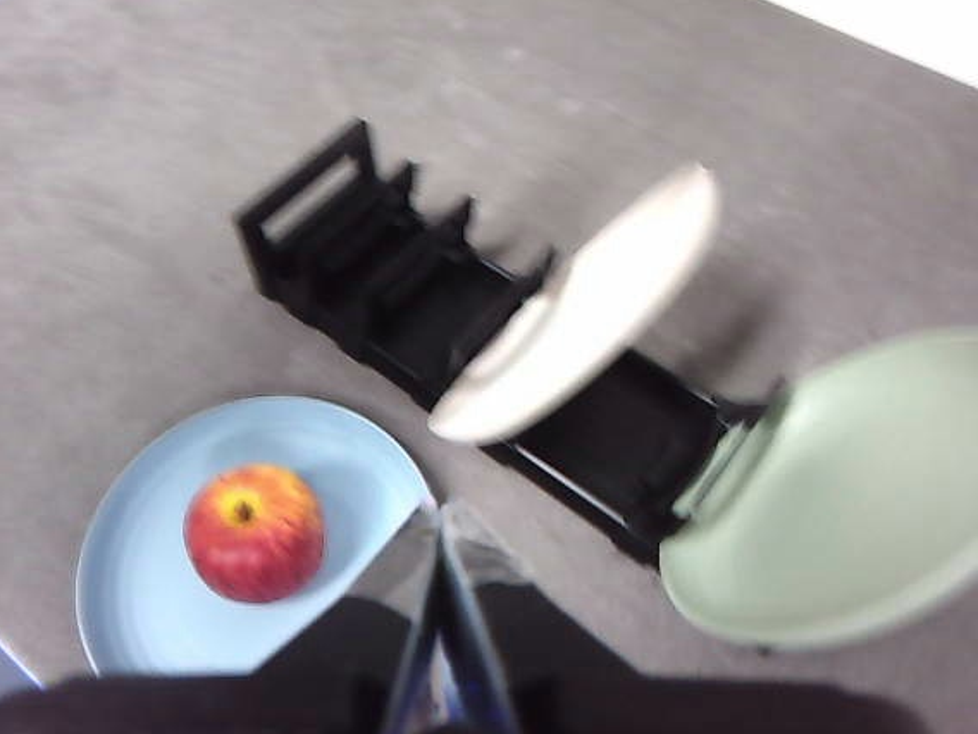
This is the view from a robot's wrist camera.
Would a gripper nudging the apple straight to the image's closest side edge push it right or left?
left
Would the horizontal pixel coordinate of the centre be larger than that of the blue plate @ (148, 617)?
yes
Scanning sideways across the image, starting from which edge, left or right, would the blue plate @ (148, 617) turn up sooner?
left
